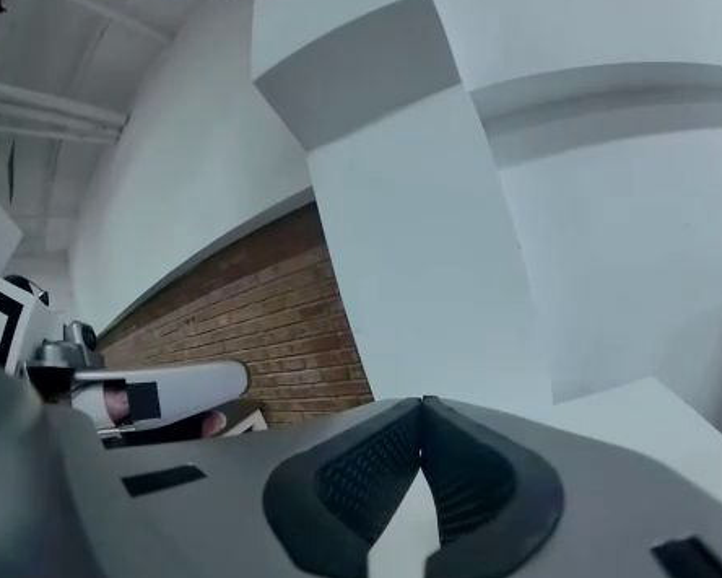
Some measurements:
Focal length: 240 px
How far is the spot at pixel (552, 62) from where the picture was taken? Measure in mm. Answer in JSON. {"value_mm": 297}
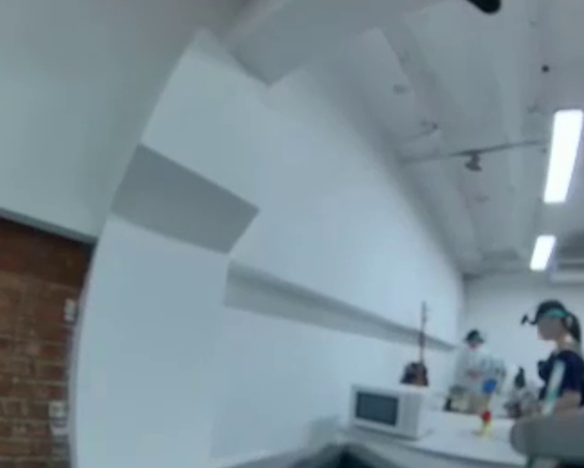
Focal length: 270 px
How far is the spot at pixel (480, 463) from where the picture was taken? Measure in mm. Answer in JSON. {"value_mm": 680}
